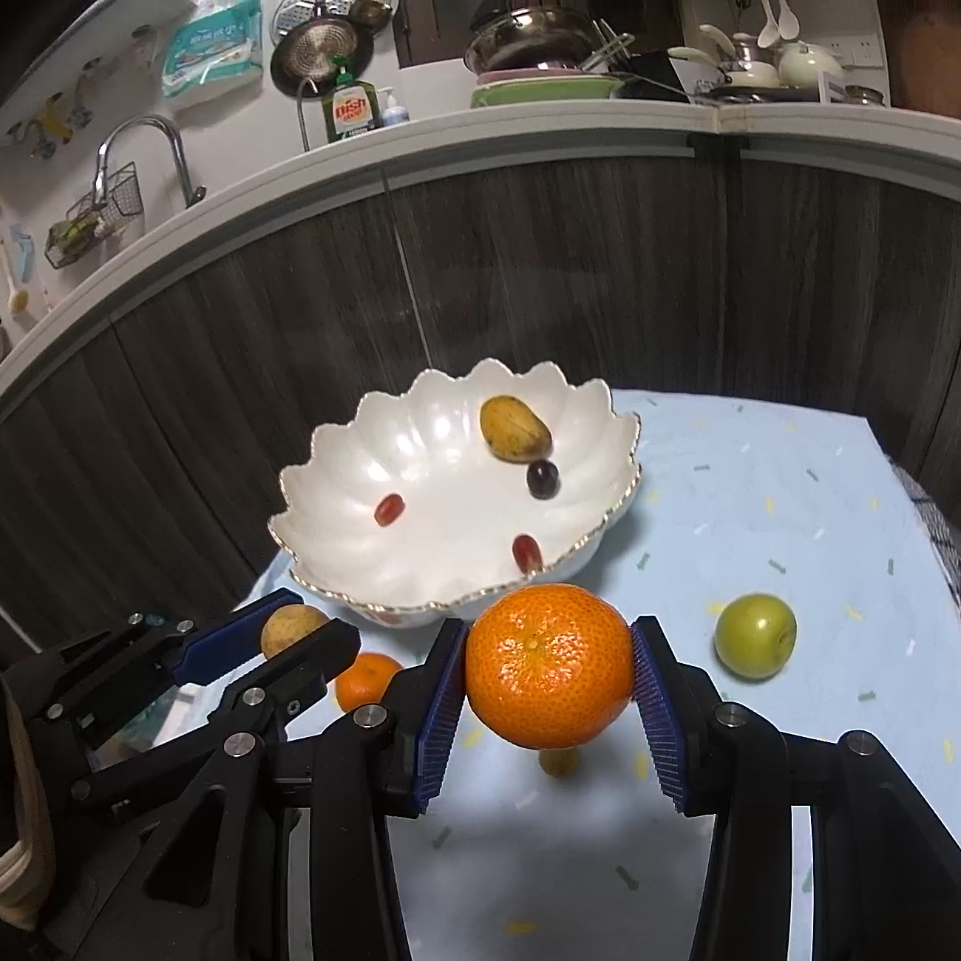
If the picture were rotated 90 degrees clockwise, would the tangerine @ (548, 655) appear below or above the yellow-green fruit @ (757, 625)?
(a) below (b) above
-> (b) above
Suppose a fan blew on the yellow-green fruit @ (757, 625) from the side that faces away from the centre of the picture. Which way would it get pushed, right or left?
(a) right (b) left
-> (b) left
